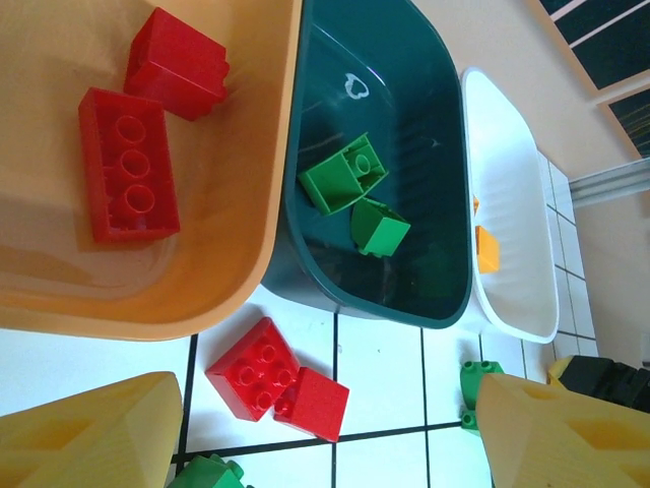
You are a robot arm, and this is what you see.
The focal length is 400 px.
- Getting the red lego seen at x=177, y=68 to the green lego seen at x=341, y=178 means moving it which way on screen, right or left?
- Right.
- In the image, is the red lego seen at x=177, y=68 down or up with respect to the green lego seen at x=341, y=178?
- Up.
- Robot gripper fingers open to 20 millimeters: is the green lego seen at x=341, y=178 narrow enough to fit between them? (yes/no)
- No.
